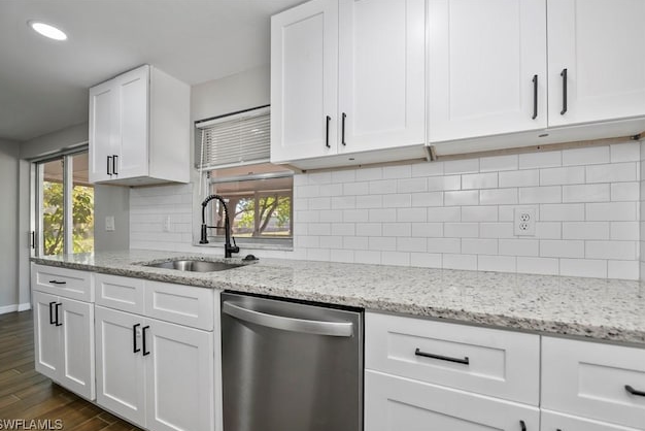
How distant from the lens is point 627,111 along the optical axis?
970 mm

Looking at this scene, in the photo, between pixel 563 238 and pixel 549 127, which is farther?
pixel 563 238

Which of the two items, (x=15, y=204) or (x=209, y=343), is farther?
(x=15, y=204)

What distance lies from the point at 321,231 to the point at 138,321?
1.08m

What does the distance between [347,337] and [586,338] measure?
625mm

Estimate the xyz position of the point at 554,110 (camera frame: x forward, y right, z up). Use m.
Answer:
(1.05, 0.81, 0.37)

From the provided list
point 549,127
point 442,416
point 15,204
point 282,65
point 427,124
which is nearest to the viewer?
point 442,416

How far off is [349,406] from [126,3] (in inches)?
82.7

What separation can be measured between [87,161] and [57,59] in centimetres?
196

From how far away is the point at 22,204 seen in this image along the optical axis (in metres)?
3.98

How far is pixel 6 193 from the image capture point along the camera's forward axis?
390 cm

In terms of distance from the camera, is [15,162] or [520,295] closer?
[520,295]

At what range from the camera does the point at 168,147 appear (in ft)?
7.35

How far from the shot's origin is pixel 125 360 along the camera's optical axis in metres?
1.57

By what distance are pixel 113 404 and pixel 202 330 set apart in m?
0.88

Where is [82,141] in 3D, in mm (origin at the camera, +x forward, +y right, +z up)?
(3328, -2668, 821)

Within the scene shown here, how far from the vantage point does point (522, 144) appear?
130cm

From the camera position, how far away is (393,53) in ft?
4.29

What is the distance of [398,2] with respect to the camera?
1.30m

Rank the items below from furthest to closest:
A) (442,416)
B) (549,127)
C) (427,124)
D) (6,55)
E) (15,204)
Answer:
(15,204) > (6,55) > (427,124) > (549,127) > (442,416)

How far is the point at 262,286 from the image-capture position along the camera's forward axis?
115 centimetres

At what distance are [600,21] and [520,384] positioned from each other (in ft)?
3.86

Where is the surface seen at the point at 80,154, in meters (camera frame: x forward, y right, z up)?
(3.53, -2.86, 0.72)
